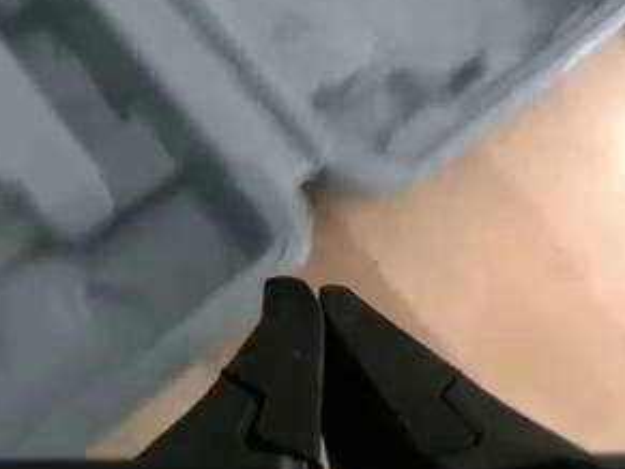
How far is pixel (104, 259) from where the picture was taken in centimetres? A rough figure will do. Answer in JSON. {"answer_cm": 14}
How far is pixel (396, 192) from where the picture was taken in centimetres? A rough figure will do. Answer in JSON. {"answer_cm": 16}
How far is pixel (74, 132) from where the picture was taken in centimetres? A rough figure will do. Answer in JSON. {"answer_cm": 14}
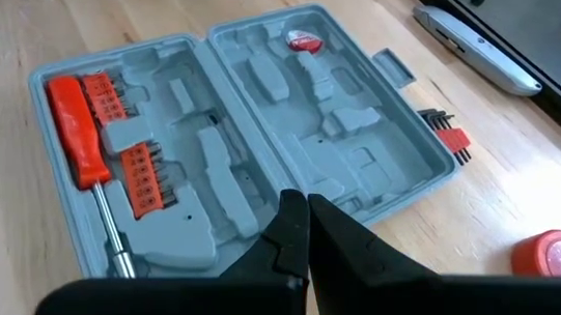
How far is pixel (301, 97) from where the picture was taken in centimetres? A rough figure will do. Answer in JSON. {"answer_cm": 29}
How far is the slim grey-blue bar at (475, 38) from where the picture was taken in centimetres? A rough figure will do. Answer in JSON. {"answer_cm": 35}
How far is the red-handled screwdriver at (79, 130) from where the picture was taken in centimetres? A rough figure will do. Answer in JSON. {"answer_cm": 22}
